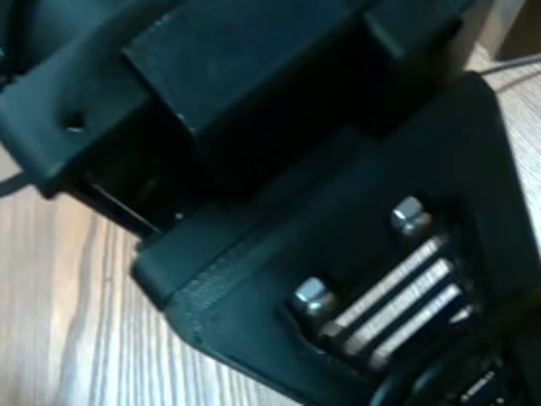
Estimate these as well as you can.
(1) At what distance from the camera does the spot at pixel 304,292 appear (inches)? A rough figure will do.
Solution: around 4 inches
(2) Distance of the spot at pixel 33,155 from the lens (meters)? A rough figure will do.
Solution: around 0.08 meters
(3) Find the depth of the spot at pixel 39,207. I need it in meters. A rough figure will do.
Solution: around 0.59 meters
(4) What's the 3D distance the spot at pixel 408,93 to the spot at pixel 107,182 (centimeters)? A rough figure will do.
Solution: around 5 centimeters
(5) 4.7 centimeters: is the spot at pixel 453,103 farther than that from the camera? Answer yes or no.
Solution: yes
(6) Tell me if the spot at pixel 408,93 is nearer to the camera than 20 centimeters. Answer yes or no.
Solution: yes
